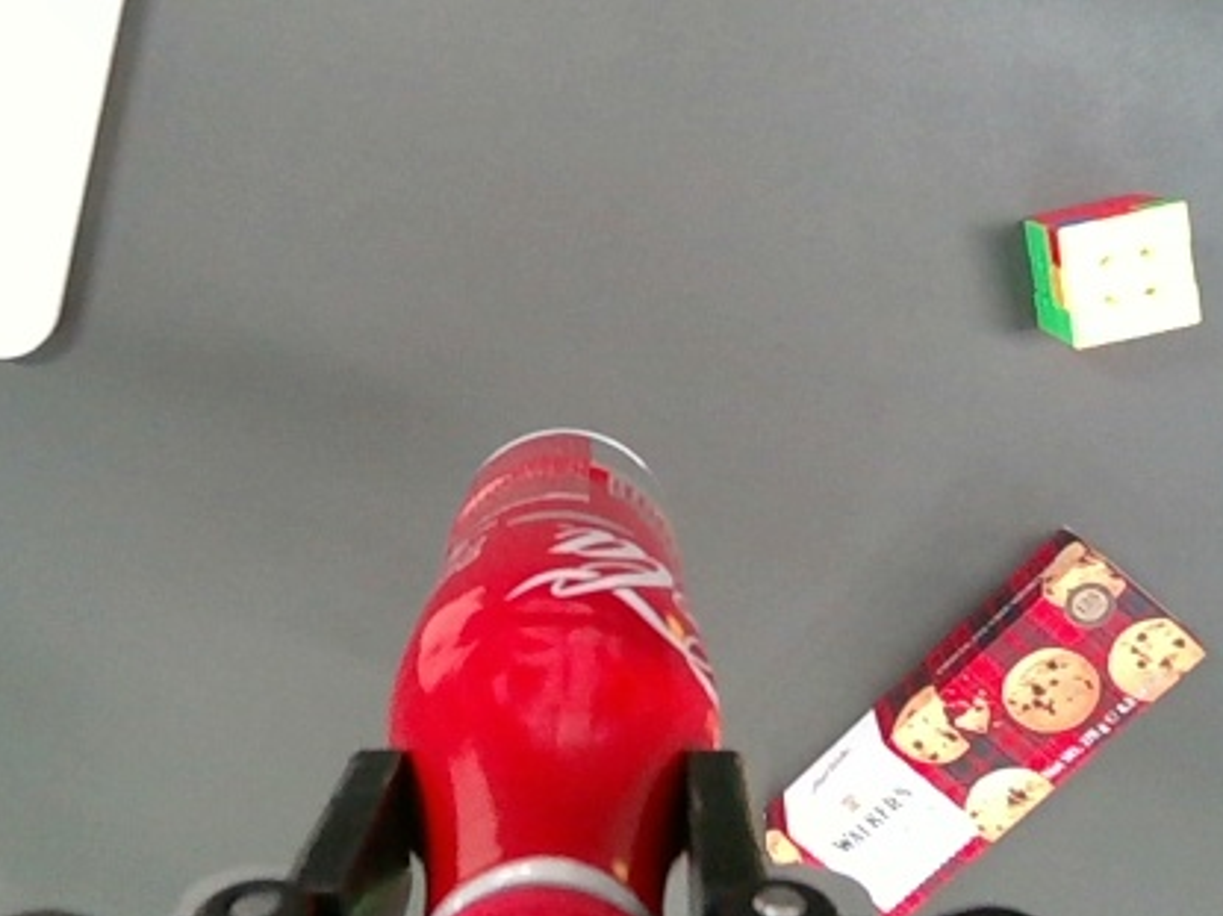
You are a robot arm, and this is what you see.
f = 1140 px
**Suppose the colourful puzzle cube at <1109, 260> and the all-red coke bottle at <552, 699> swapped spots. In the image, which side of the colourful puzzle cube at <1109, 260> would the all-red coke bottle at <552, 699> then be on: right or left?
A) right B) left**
A

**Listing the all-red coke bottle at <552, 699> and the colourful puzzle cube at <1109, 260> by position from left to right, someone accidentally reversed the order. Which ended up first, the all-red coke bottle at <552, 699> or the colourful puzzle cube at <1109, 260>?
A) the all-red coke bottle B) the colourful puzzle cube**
B

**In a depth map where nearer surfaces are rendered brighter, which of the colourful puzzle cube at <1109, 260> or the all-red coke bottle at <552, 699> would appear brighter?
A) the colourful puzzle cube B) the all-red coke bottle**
B

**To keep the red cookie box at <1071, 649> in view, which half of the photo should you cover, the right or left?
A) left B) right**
A

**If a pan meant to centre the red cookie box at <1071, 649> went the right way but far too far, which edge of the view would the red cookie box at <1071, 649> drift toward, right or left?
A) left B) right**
A

